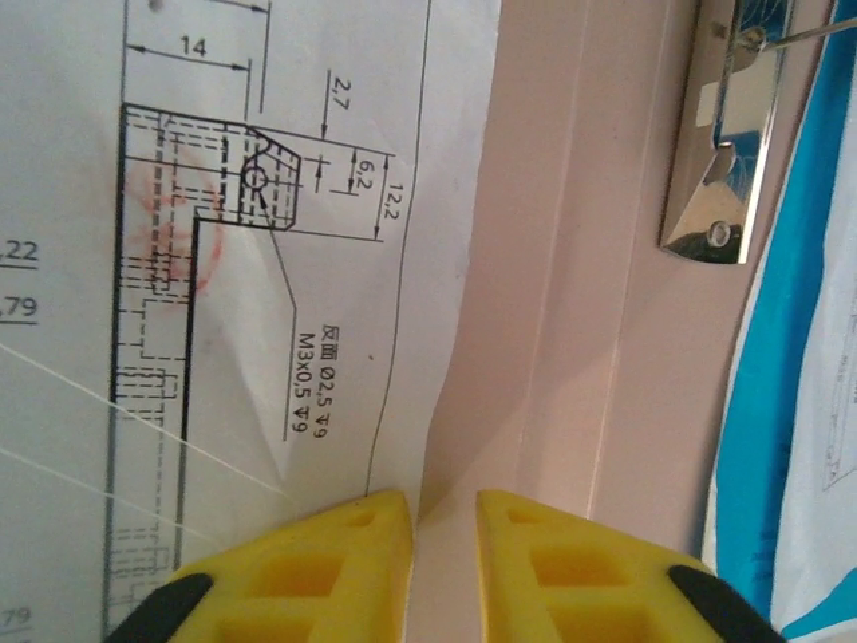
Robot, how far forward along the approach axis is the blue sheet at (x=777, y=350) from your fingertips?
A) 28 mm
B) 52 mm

B

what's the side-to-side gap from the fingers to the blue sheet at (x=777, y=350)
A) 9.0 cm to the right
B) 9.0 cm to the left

A

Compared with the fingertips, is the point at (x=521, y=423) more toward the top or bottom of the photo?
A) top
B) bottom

A

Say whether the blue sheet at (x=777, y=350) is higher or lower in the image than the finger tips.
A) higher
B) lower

A

